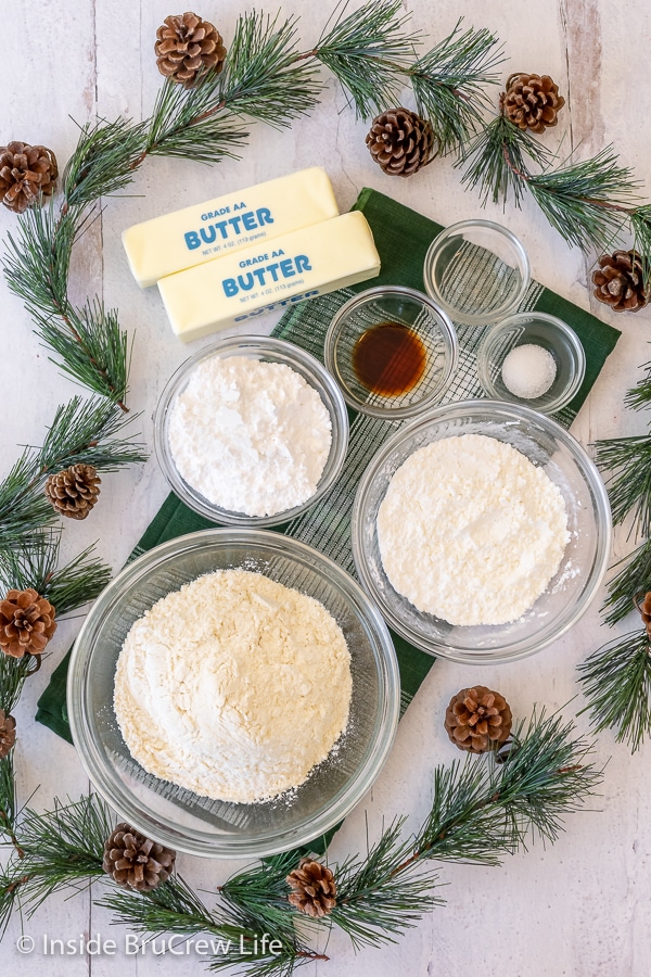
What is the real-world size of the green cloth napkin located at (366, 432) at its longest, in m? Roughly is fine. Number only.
0.36

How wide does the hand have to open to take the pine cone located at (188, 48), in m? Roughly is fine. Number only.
0.04

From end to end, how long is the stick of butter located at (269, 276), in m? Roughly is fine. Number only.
0.12

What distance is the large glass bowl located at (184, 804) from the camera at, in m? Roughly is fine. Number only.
0.57

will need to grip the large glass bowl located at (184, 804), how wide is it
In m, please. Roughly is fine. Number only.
0.18

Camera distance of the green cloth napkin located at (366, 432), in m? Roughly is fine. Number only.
0.60

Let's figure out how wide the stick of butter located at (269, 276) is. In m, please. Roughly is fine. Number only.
0.03

